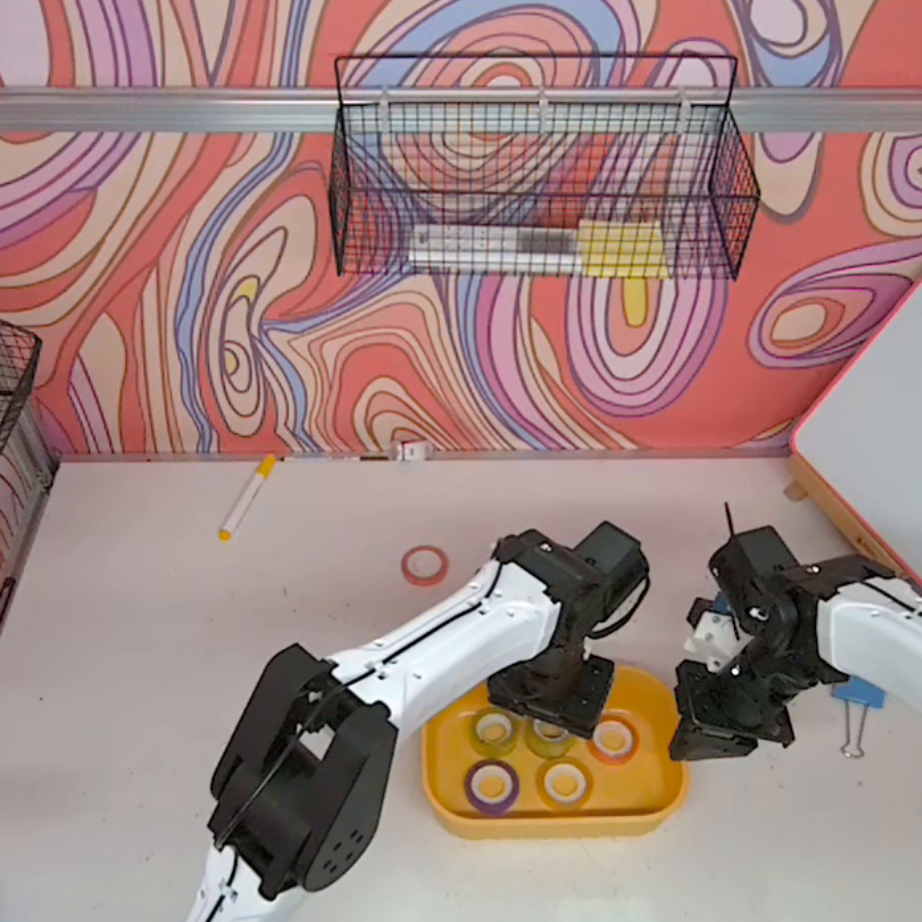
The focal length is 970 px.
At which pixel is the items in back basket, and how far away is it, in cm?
(459, 249), 83.3 cm
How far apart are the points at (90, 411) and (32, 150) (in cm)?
34.3
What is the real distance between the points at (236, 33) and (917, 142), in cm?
66.5
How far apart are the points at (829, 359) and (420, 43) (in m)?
0.591
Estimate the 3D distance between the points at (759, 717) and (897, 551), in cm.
37.3
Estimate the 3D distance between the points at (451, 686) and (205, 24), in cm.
65.4
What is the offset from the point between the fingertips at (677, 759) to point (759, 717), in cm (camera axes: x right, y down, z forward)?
4.5, -5.7, -10.3
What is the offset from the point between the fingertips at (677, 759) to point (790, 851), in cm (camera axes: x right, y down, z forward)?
10.8, 8.8, 1.0
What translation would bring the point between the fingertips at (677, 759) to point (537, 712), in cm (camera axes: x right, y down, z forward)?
-13.4, -5.3, -5.0
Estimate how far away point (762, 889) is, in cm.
88.5
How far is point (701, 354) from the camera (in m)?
1.161
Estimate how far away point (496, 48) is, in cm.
89.5
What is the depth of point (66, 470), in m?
1.242
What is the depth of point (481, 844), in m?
0.908
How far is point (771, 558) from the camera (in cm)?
78.1
